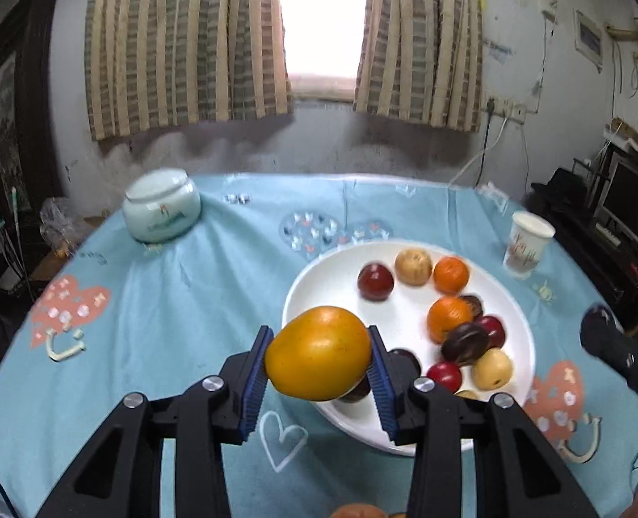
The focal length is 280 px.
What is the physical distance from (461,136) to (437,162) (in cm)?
15.5

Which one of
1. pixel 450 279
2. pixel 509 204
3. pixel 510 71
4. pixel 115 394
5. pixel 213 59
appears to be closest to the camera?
pixel 115 394

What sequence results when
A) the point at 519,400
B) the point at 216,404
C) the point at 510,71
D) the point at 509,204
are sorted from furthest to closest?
1. the point at 510,71
2. the point at 509,204
3. the point at 519,400
4. the point at 216,404

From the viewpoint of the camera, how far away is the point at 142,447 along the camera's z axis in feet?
0.152

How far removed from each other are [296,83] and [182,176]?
26.47 inches

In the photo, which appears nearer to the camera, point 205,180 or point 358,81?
point 205,180

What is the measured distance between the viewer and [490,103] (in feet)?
2.663

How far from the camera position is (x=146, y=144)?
906mm

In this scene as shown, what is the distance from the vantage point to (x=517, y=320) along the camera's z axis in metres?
0.238

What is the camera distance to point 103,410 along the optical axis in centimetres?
16.5

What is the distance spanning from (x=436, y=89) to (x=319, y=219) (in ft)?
2.077

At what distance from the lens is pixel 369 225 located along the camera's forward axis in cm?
41.8

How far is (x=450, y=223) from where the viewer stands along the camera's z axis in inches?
17.54

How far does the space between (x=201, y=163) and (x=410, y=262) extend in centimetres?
96.8

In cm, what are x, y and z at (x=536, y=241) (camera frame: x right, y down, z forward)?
(29.8, -2.5, 28.8)

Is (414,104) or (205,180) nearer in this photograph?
(205,180)

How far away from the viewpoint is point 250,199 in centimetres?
46.5

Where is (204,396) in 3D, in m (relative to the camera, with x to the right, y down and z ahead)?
(-0.033, 0.039, 0.067)

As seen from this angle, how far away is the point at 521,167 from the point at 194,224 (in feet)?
4.263

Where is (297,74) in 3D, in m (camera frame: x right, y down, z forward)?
(-0.075, -0.655, 0.811)

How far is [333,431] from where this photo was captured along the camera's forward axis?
7.22 inches

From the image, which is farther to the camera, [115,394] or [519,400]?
[115,394]

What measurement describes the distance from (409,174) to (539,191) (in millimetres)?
618
